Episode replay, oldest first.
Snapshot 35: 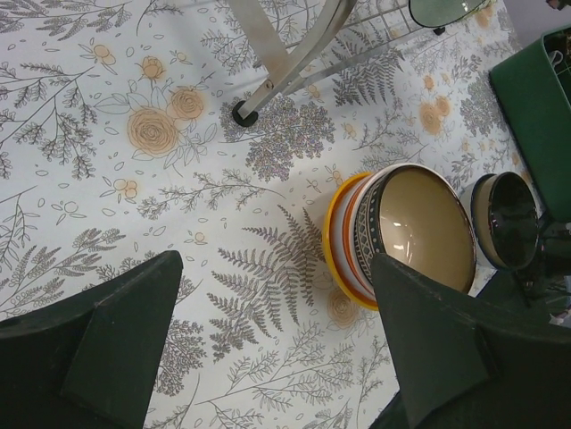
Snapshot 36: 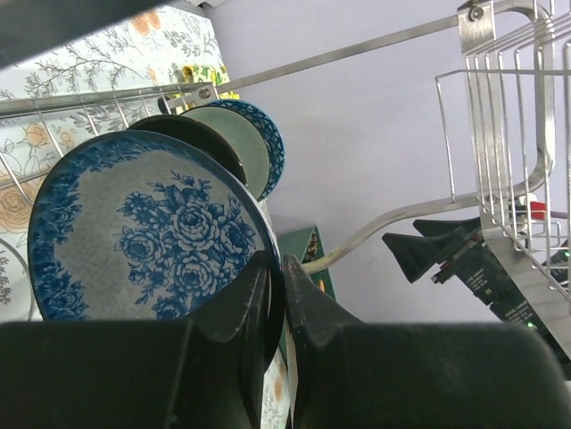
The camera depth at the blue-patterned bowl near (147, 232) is 15.9 cm.
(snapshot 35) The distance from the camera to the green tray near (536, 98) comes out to 52.7 cm.
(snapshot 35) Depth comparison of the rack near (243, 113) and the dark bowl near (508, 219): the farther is the dark bowl.
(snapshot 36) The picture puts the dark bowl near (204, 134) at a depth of 25.0 cm.
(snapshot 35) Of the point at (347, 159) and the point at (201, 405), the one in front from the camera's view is the point at (201, 405).
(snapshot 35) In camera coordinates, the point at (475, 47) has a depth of 56.7 cm.
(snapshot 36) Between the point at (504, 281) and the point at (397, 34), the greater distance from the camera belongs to the point at (504, 281).
